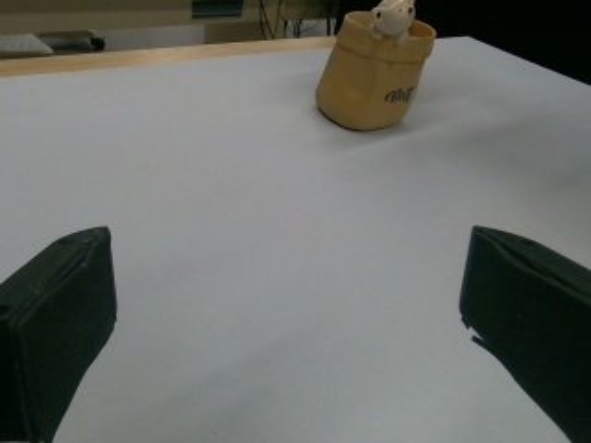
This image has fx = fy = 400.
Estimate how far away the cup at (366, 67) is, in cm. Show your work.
True size ~ 7.5 cm
Opposite edges: (330, 55), (417, 86)
Apparent size = sqrt((417 - 330)**2 + (86 - 55)**2) = 92 px
Depth = focal length * true size / apparent size = 400 * 7.5 / 92 = 32.6 cm
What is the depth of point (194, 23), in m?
1.492
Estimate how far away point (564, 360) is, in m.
0.071
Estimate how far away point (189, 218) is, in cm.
23.1
